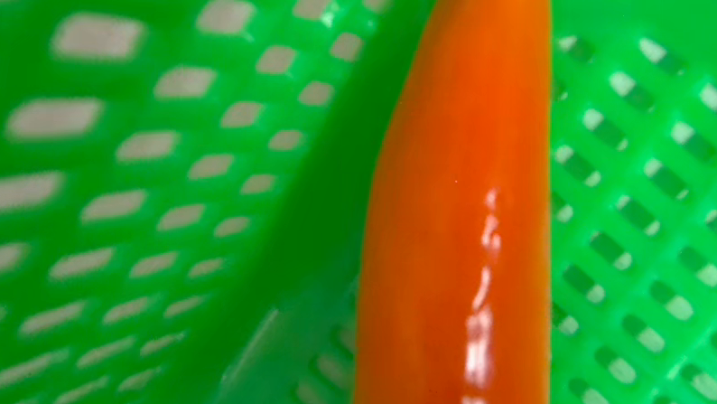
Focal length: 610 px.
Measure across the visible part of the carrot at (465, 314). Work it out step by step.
True size ≈ 2.5 cm
Edges: (358, 311), (548, 317)
Apparent size = √((548 − 358)² + (317 − 311)²) = 190 px
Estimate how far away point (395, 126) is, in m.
0.084
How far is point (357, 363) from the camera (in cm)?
8.0
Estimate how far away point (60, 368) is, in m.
0.085
